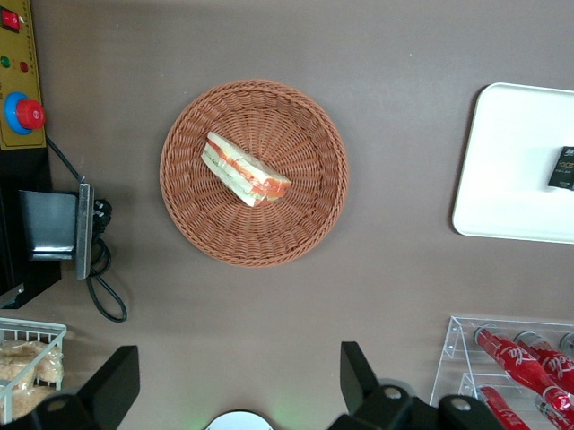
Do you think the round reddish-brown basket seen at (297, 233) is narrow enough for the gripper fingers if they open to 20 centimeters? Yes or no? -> No.
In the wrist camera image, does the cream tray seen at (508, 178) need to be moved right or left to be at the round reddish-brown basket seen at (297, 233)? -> Left.
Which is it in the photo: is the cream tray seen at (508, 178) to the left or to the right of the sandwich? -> Right.
